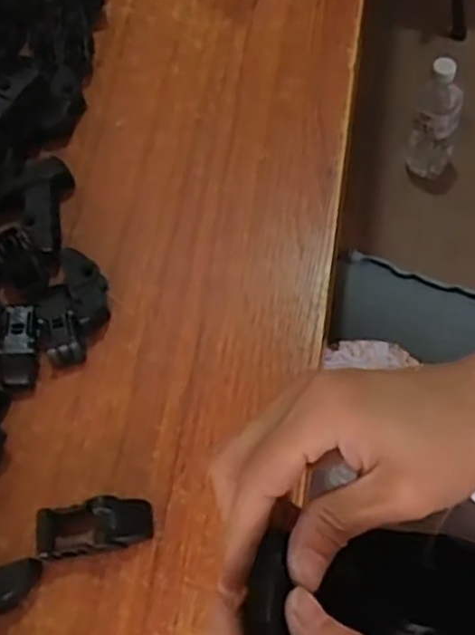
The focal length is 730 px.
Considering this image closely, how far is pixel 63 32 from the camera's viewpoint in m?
0.468

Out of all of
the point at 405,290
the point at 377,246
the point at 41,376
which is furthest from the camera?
the point at 377,246

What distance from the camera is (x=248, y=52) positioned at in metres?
0.463

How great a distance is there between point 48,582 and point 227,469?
5.17 inches

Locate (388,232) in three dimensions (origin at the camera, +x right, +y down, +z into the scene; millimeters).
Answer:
(234, -131, 1104)

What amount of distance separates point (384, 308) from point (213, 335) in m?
0.192

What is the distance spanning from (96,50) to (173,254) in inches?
6.60

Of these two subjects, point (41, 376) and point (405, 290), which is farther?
point (405, 290)

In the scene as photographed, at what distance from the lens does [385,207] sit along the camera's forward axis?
109.4 cm

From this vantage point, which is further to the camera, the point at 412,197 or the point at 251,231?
the point at 412,197

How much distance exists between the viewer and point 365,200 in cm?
108.9

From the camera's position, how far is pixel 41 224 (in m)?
0.408

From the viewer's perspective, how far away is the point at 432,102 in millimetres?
1076

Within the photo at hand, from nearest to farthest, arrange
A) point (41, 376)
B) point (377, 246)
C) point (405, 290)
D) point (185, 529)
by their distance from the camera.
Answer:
1. point (185, 529)
2. point (41, 376)
3. point (405, 290)
4. point (377, 246)

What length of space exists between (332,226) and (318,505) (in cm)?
19.0

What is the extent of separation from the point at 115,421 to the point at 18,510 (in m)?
0.060

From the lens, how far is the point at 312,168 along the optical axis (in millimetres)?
423

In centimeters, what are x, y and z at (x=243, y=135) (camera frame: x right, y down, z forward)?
(0.4, -11.0, 43.6)

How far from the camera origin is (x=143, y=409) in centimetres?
37.5

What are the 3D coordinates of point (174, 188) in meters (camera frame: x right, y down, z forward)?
(-0.036, -0.075, 0.424)

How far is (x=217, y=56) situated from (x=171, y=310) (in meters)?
0.177

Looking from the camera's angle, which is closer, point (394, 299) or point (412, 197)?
point (394, 299)

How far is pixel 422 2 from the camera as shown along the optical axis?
122.2 cm
